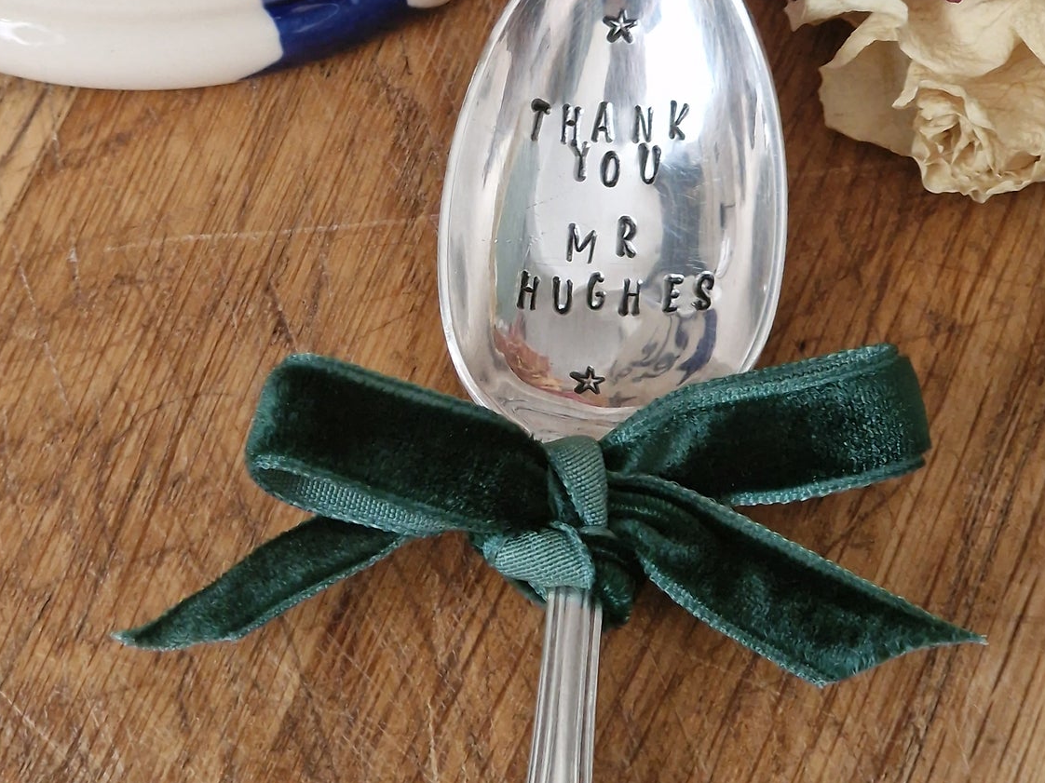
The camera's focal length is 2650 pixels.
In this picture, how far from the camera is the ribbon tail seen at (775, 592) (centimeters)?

I'd estimate 22.9 cm.

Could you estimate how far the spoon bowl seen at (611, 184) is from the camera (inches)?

Approximately 9.9 in.

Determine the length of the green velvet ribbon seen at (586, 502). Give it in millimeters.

Roughly 70 mm.

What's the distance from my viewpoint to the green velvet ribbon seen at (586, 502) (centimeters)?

Its depth is about 22.9 cm.

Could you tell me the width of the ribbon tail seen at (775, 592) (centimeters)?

Approximately 1.0 cm.

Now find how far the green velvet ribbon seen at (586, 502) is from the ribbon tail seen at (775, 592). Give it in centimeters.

Roughly 1.8 cm in a straight line.

